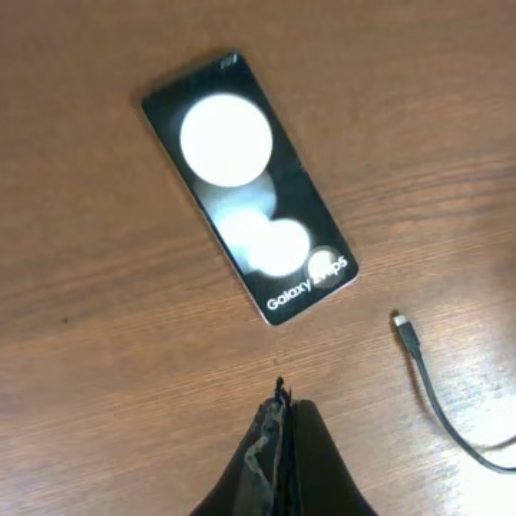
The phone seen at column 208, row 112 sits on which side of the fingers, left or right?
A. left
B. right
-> A.
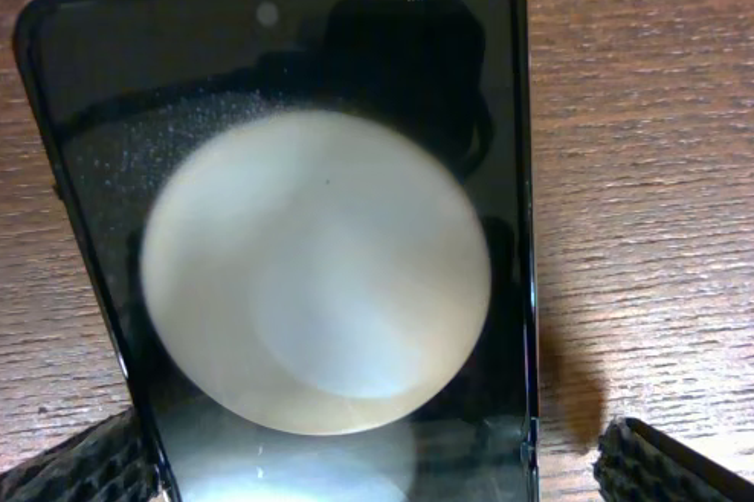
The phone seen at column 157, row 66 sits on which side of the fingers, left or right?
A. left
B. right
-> A.
